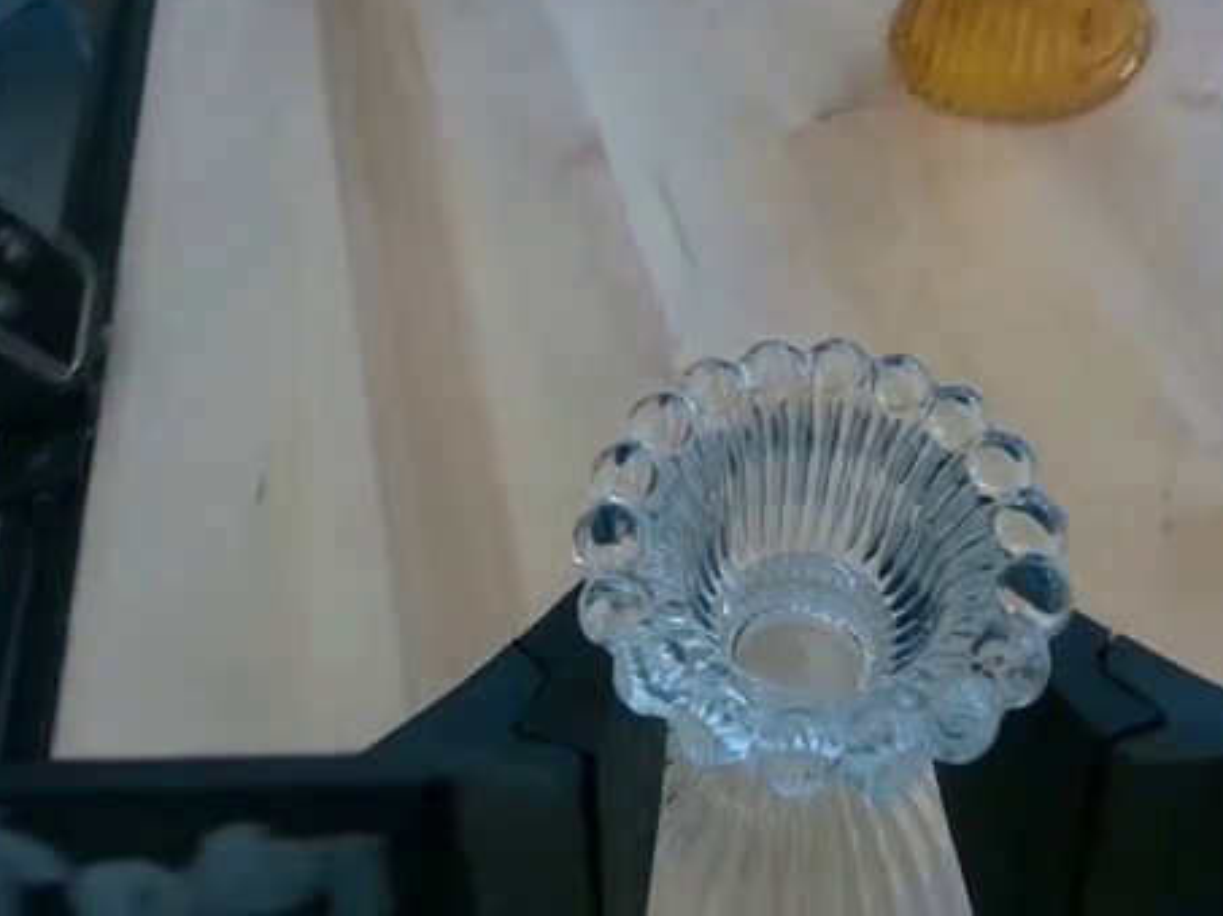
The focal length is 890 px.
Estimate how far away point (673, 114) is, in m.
0.246
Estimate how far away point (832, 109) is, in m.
0.238
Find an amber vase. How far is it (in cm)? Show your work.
Pixel: (1021, 25)
Edges: (892, 32), (1151, 32)
Apparent span = 1151 - 892 = 259 px
Physical span ~ 6.6 cm
Depth = focal length * physical span / apparent span = 890 * 6.6 / 259 = 22.7 cm
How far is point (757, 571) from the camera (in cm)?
9.7
